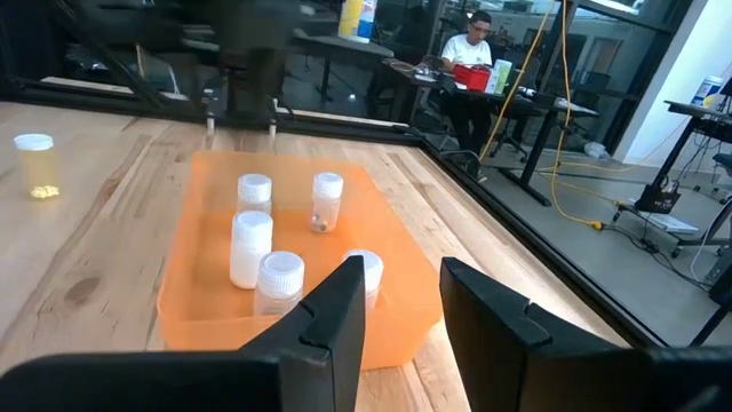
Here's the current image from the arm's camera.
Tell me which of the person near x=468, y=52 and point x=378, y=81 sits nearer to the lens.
The person near x=468, y=52

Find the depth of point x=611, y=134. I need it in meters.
4.138 m

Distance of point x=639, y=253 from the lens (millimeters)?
2508 mm

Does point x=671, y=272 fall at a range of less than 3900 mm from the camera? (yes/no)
Yes

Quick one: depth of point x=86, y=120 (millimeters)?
563 mm

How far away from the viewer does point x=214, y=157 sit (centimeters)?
39.8 cm

